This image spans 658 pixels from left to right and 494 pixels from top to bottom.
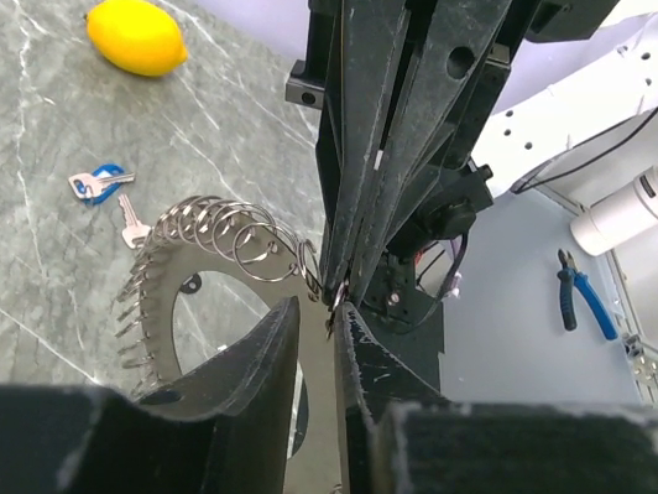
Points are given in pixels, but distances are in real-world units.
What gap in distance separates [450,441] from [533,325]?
661mm

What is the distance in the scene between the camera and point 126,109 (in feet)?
1.510

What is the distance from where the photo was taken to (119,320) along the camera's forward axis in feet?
1.138

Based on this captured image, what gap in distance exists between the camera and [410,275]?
0.536m

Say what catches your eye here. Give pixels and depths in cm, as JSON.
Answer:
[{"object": "yellow lemon", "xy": [136, 36], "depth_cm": 45.0}]

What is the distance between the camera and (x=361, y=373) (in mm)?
89

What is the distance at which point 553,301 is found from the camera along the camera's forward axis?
691 millimetres

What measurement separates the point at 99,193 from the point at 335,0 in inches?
12.17

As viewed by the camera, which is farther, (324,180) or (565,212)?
(565,212)

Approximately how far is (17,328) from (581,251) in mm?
818

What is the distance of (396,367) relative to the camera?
0.304ft

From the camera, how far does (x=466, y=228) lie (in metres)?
0.464

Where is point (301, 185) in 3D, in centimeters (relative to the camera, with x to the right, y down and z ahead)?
(-3.1, -6.8, 53.6)

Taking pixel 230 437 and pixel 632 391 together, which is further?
pixel 632 391

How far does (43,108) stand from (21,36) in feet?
0.278

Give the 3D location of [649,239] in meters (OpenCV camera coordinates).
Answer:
(0.659, -0.015, 0.977)

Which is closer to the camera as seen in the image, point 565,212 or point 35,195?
point 35,195

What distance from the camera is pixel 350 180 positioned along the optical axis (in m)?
0.142
